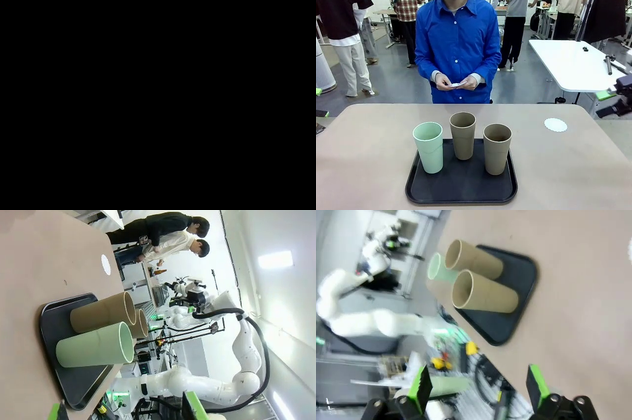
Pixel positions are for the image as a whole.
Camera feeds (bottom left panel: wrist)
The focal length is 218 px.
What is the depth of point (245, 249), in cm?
378.2
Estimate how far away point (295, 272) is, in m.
2.41
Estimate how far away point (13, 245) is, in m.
0.39
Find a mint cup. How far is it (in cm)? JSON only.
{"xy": [96, 351], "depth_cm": 41.3}
